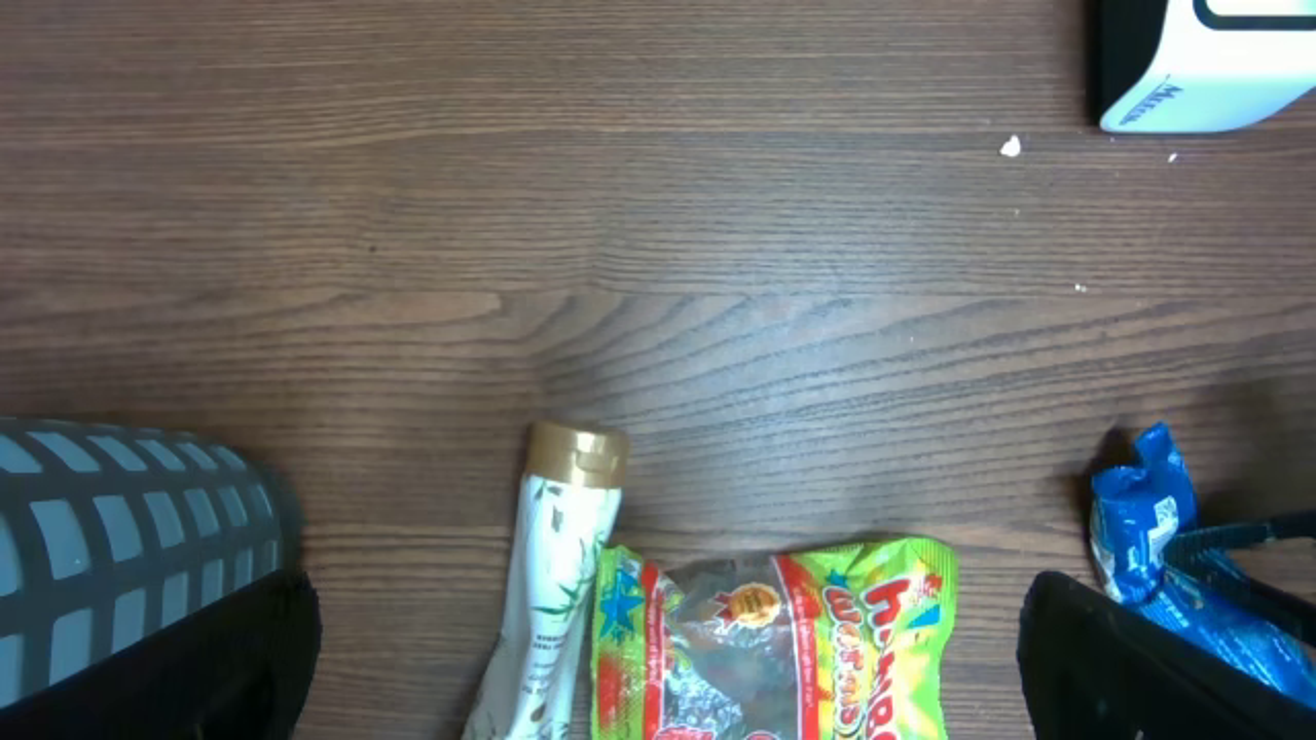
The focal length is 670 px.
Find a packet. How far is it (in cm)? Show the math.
Location: (770, 646)
Endpoints: (593, 639), (946, 639)
Span in the image = 946 - 593 = 353 px
Physical span ~ 17.2 cm
Depth = focal length * physical span / span in the image = 670 * 17.2 / 353 = 32.6 cm
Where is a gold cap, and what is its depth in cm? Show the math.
Location: (578, 453)
Endpoints: (528, 446), (625, 462)
Span in the image = sqrt((625 - 528)**2 + (462 - 446)**2) = 98 px
Physical span ~ 4.6 cm
Depth = focal length * physical span / span in the image = 670 * 4.6 / 98 = 31.4 cm
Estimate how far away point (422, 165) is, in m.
0.359
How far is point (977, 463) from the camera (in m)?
0.353
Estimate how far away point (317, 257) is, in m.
0.355
